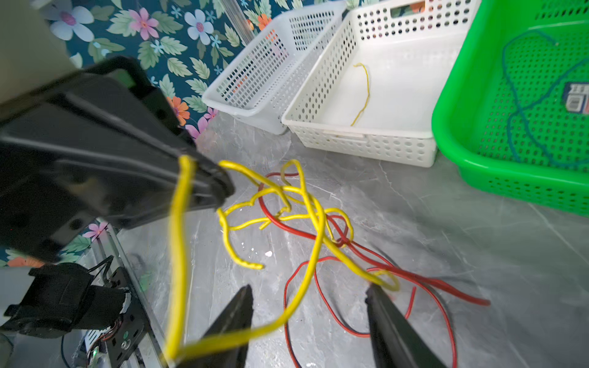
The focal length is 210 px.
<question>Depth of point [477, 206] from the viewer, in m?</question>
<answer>0.250</answer>
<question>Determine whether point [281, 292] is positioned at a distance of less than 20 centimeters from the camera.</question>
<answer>No</answer>
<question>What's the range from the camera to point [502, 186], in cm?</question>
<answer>22.1</answer>
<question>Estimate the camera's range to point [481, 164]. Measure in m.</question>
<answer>0.183</answer>
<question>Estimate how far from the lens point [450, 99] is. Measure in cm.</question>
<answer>22.1</answer>
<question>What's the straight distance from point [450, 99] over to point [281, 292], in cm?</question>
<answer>30.9</answer>
